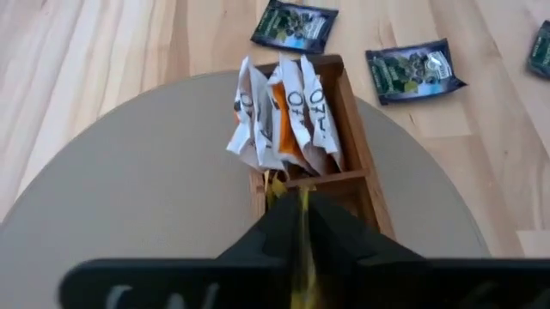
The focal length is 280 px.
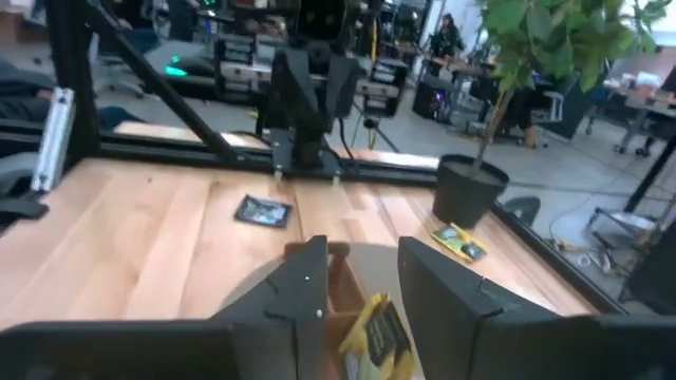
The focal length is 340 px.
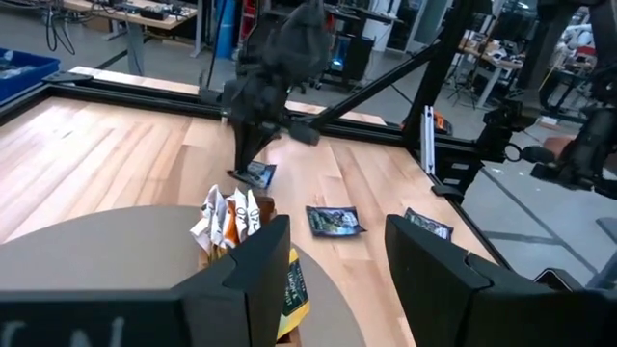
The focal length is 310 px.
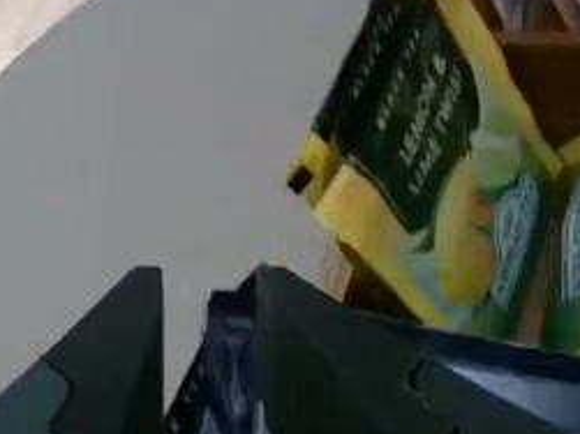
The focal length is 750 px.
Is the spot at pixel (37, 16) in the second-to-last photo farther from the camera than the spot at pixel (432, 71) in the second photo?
no
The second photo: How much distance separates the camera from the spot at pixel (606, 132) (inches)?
approximately 201.5 inches
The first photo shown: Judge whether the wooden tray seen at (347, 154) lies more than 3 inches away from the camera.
yes
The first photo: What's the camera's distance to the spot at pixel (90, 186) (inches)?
approximately 9.1 inches
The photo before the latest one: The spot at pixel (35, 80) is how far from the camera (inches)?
approximately 82.7 inches
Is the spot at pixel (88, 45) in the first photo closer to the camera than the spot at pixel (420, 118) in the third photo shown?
yes
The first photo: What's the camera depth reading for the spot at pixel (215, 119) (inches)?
approximately 9.8 inches
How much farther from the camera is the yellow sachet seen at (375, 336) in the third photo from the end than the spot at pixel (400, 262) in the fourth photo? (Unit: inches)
4.8 inches
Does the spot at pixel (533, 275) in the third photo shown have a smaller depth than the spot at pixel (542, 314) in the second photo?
no
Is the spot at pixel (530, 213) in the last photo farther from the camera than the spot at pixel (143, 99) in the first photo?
no
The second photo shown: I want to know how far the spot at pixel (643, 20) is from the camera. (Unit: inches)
approximately 16.5 inches
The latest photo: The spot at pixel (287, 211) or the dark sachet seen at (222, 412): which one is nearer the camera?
the dark sachet seen at (222, 412)
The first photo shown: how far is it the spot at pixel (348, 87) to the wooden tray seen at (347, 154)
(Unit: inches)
approximately 1.9 inches
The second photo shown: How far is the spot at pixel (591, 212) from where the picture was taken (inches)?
approximately 120.0 inches
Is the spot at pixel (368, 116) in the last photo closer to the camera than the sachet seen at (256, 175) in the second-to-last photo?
yes
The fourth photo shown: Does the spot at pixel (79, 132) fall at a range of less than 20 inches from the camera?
yes
